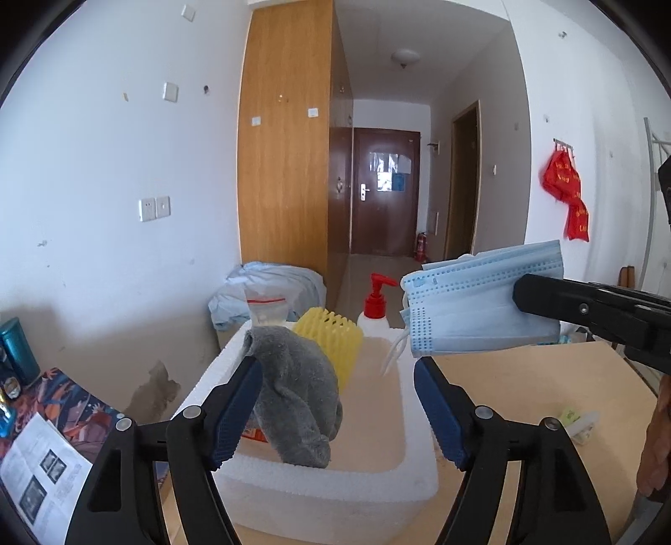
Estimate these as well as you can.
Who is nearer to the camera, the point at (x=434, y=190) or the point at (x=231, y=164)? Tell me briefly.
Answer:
The nearer one is the point at (x=231, y=164).
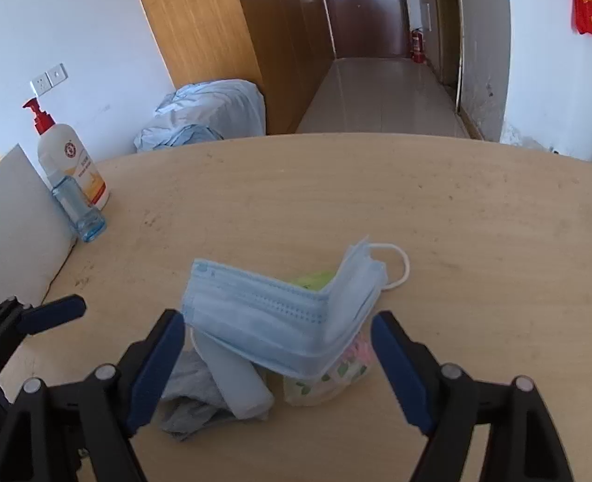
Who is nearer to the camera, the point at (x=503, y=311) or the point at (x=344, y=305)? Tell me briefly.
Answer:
The nearer one is the point at (x=344, y=305).
